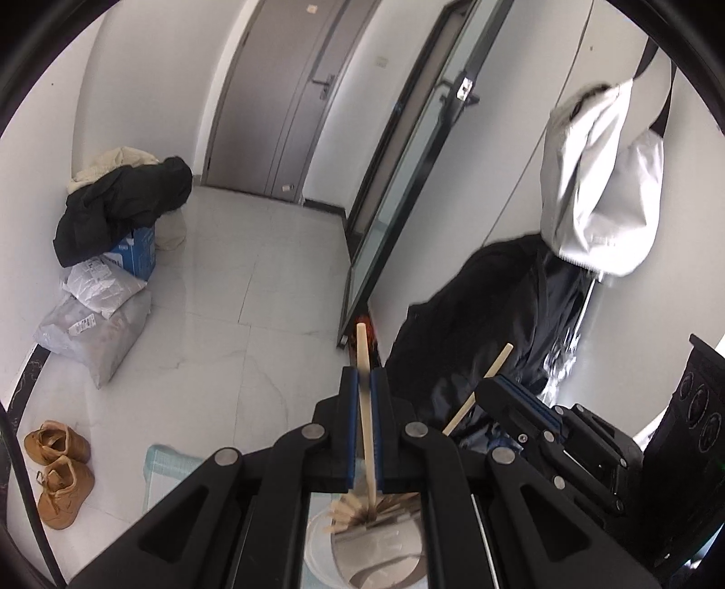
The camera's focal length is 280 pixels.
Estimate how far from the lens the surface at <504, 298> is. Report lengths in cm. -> around 36.8 cm
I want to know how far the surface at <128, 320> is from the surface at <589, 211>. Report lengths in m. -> around 1.122 m
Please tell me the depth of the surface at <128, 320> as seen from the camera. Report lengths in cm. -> around 66.8 cm
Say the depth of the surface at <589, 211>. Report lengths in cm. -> around 23.2 cm
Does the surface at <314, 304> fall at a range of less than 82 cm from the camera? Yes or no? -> no
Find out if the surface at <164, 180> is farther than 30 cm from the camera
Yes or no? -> yes
